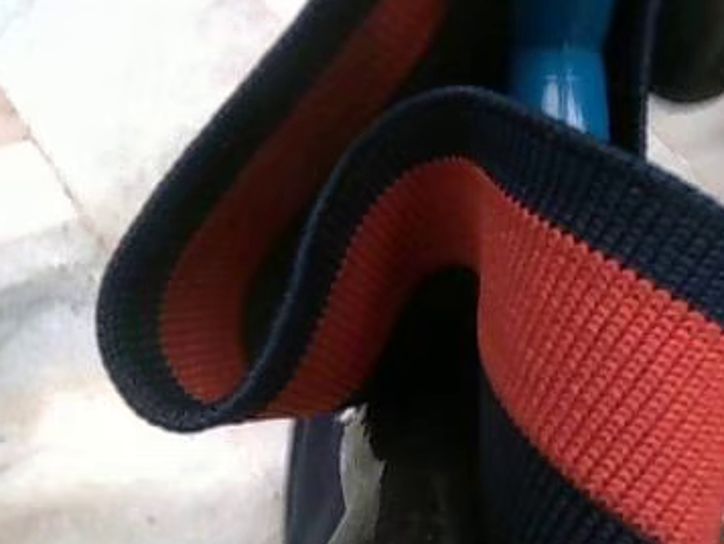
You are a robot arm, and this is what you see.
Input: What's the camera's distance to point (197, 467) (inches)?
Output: Estimated at 30 in.
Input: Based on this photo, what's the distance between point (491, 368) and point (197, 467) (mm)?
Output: Estimated: 745 mm.
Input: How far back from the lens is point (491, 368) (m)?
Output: Somewhere near 0.06 m.
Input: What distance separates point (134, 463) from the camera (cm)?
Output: 76 cm, roughly.
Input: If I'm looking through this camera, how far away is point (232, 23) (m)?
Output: Its depth is about 1.04 m.
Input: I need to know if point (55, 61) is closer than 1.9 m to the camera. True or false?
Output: true
